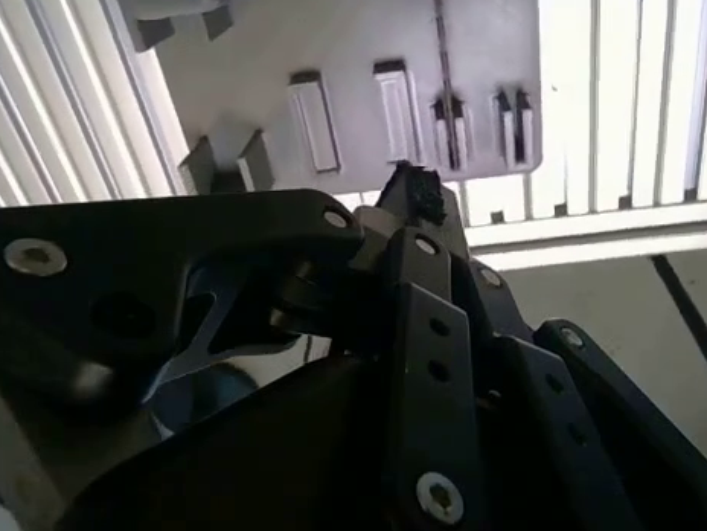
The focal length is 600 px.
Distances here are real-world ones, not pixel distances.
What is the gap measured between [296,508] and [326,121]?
290 millimetres

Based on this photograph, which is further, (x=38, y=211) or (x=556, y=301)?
(x=556, y=301)

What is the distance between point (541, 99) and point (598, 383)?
0.263 metres

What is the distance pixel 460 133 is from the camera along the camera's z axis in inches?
12.97

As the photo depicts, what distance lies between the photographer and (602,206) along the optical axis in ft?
1.190

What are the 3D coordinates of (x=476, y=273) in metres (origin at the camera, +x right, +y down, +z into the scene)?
(0.025, 0.002, 0.120)

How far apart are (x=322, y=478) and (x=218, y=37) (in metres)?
0.299

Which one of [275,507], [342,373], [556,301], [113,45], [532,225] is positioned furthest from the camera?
[556,301]

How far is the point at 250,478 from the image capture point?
0.215 feet

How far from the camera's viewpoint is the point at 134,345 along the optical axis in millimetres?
71

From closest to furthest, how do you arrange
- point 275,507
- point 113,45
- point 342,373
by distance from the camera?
point 275,507 < point 342,373 < point 113,45

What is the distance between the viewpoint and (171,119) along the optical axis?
1.177ft

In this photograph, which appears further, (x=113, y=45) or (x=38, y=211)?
(x=113, y=45)

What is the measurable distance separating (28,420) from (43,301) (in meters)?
0.013

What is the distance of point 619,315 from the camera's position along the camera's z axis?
4.576 ft

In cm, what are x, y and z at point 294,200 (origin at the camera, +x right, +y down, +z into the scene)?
(-1.0, -1.2, 10.9)

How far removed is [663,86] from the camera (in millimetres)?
321

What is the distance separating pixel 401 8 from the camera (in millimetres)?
301

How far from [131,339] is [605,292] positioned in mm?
1428

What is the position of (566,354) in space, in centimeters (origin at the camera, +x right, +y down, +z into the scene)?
(3.8, 1.6, 10.6)

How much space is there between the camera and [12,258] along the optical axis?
73mm

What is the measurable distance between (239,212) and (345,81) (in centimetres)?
24.6

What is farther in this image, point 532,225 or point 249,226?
point 532,225
